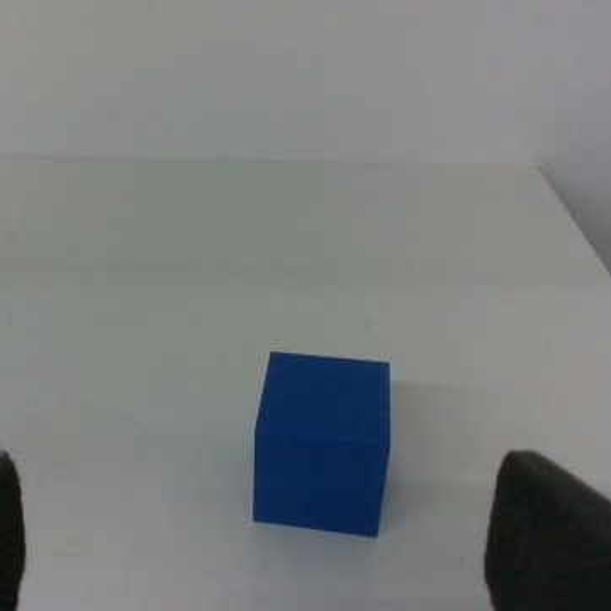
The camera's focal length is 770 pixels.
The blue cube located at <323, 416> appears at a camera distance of 11.3 inches.
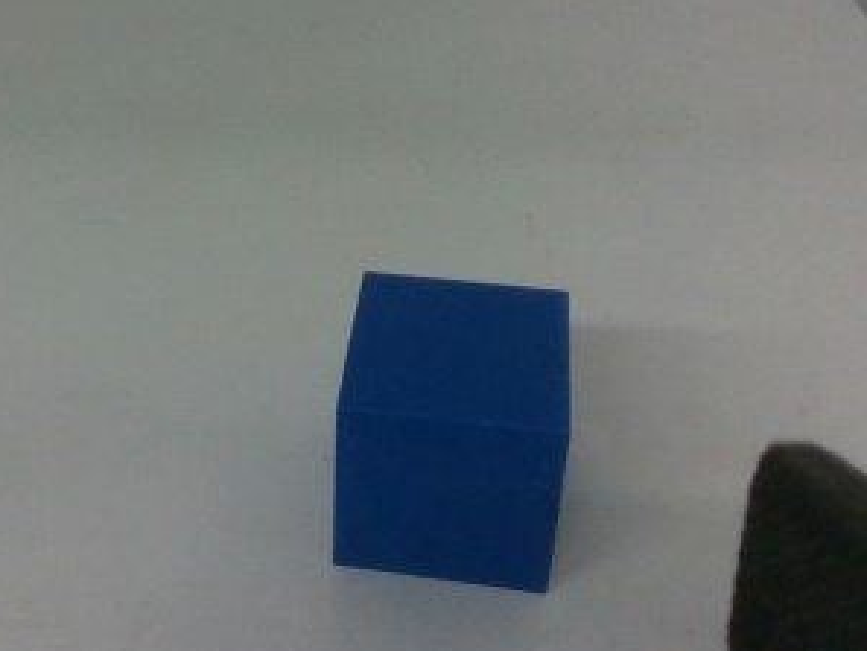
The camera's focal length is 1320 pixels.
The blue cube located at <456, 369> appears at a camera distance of 11.4 inches.
